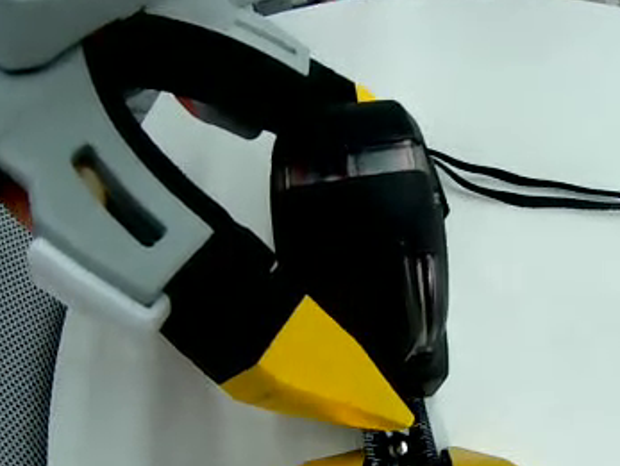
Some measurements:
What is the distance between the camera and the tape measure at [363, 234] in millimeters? 86 mm
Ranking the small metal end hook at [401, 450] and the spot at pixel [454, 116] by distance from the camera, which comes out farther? the spot at pixel [454, 116]
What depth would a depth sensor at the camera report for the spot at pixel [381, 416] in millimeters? 81 mm
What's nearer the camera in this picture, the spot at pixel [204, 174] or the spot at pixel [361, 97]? the spot at pixel [361, 97]
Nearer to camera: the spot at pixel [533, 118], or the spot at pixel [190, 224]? the spot at pixel [190, 224]
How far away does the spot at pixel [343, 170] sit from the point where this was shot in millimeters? 90 mm
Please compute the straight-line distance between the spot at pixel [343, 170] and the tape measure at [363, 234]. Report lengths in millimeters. 17 mm
